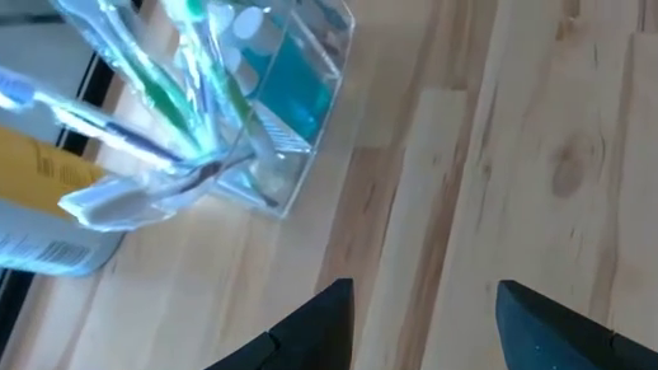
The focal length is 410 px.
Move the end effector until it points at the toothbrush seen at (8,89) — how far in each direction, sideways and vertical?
Getting the TCP in line with the toothbrush seen at (8,89) takes 0.204 m left and 0.053 m up.

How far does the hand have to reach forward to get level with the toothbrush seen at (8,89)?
To be level with the toothbrush seen at (8,89), the gripper must still advance 0.125 m.

